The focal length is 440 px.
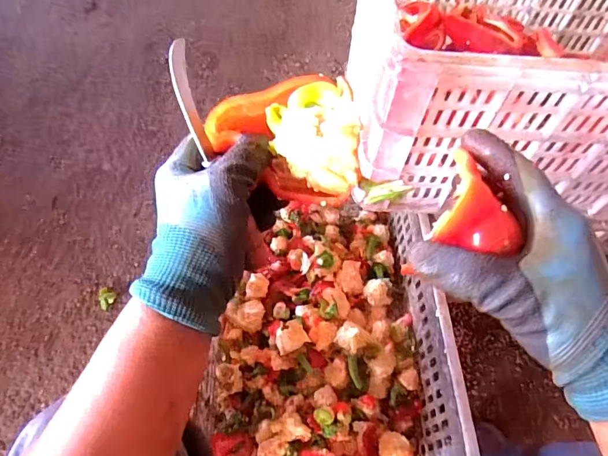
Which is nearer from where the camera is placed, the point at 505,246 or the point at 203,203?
the point at 505,246

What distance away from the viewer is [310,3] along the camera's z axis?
1413mm

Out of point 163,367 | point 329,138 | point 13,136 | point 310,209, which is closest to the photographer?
point 163,367

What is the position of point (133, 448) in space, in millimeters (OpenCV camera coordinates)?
(-99, 128, 256)

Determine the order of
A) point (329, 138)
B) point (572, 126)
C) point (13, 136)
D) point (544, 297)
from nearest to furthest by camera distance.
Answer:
point (544, 297)
point (329, 138)
point (572, 126)
point (13, 136)

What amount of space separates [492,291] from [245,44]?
124.6 centimetres

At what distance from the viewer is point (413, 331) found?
694 mm

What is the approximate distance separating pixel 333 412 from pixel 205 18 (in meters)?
1.23

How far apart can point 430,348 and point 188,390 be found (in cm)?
44.8

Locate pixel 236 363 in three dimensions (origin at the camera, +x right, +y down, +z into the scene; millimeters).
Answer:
(-106, 213, 696)

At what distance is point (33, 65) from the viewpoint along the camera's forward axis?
122.2 centimetres

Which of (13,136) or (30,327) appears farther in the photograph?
(13,136)

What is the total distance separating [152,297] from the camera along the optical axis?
0.910 feet

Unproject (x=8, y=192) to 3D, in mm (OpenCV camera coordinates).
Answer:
(-682, -81, 1017)

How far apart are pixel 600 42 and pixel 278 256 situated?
0.70m

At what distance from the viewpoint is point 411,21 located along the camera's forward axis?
27.99 inches

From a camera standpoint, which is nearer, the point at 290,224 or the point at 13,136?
the point at 290,224

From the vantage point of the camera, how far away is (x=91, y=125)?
111.5 cm

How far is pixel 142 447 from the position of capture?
0.26 m

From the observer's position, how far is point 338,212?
0.86 m

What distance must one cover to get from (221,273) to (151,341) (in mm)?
61

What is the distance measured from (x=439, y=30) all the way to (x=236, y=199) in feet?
1.94

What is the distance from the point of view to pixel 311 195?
0.35 m
